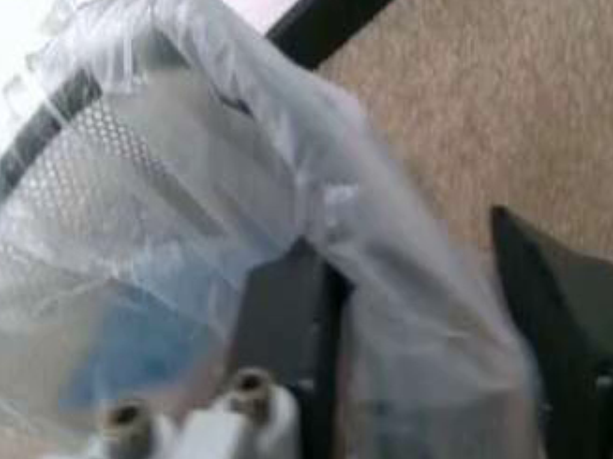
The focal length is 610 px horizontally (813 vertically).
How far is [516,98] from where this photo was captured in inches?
15.78

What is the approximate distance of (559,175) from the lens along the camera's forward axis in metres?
0.366

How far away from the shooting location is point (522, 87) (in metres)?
0.400

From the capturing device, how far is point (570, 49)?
0.386 m

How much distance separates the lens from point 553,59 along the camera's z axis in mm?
392

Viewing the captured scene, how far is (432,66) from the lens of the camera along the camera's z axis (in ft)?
1.484

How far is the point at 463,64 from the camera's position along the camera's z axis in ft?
1.425
